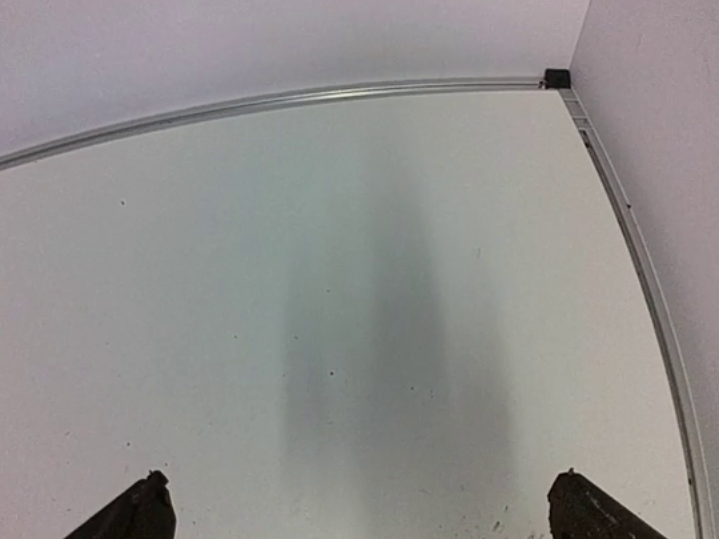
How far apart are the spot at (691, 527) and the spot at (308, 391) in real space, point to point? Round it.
31 cm
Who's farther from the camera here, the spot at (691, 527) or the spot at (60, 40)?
the spot at (60, 40)
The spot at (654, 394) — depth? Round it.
29 cm
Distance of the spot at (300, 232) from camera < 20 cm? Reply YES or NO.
NO
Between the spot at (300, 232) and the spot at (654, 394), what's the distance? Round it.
32 cm
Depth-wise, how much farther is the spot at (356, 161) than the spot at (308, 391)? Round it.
10 cm
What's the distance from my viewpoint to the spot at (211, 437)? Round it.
30 cm
